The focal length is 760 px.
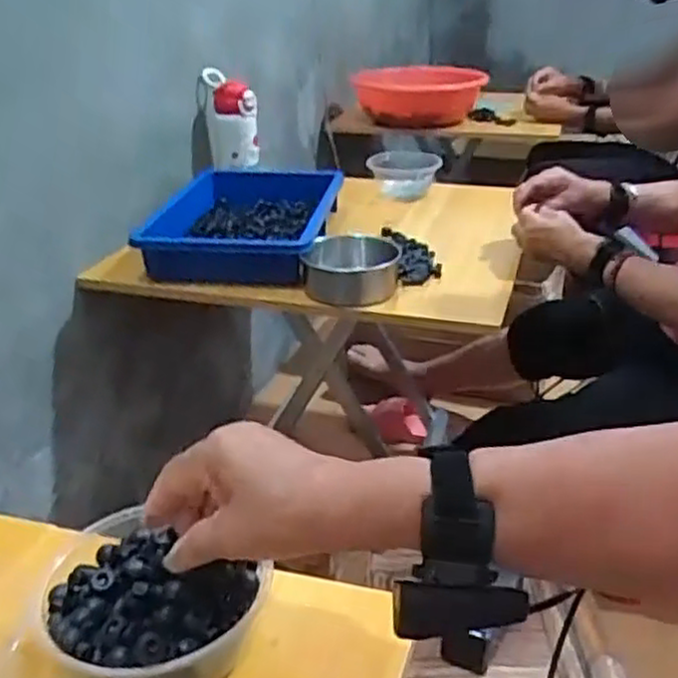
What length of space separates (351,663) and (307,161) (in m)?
1.458

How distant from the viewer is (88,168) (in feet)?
4.691

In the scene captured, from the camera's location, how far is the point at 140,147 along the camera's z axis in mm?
1378

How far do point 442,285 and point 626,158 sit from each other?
1.037 m

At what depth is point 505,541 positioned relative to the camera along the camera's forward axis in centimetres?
37.9

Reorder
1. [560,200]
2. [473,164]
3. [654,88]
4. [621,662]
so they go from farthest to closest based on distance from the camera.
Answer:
[473,164]
[654,88]
[560,200]
[621,662]

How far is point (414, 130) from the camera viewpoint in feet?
6.373

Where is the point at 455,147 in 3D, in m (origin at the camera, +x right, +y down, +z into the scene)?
(0.335, -0.549, 2.191)

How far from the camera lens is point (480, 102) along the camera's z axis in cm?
196.8

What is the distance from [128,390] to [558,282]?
36.45 inches

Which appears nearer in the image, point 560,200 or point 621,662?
point 621,662

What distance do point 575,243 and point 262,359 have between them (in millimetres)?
937

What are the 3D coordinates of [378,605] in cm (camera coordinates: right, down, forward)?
(2.7, 18.3, 51.4)

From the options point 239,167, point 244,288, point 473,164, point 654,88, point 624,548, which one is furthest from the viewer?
point 473,164

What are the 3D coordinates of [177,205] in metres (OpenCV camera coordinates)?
(-0.264, -0.218, 1.259)

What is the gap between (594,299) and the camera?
127.3 centimetres

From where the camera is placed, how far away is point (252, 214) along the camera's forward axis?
4.006 feet

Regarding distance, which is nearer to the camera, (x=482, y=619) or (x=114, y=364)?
(x=482, y=619)

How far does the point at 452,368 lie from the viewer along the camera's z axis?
1536mm

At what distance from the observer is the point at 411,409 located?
161.6 centimetres

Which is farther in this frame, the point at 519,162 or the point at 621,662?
the point at 519,162

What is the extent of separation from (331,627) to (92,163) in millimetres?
1152

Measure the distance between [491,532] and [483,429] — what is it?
767 mm
